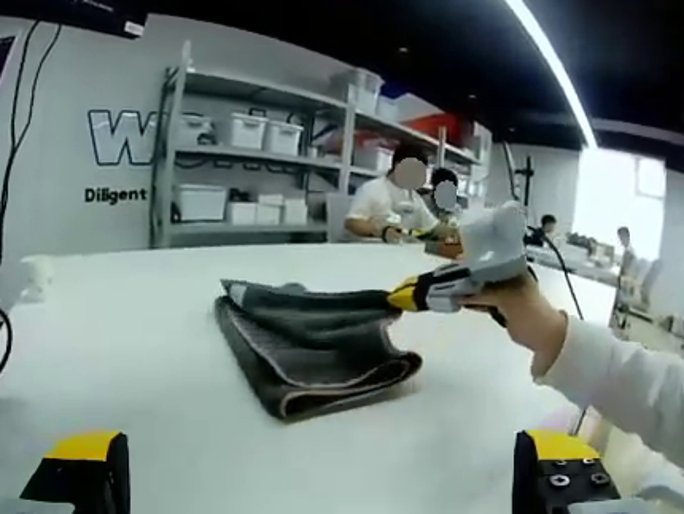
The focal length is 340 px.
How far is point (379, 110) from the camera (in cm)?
302.5
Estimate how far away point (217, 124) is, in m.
2.250
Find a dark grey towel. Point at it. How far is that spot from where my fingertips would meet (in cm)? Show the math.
Where the fingertips would meet: pixel (310, 418), depth ≈ 12.4 cm
Dark grey towel: pixel (315, 352), depth ≈ 42.7 cm
Ahead = object depth - fingertip depth = 42.7 - 12.4 = 30.3 cm
Right of the fingertips ≈ 0.1 cm
Down from the fingertips ≈ 3.1 cm
Total distance = sqrt(ahead^2 + right^2 + down^2) = sqrt(30.3^2 + 0.1^2 + 3.1^2) = 30.5 cm
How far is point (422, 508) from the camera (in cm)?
20.9
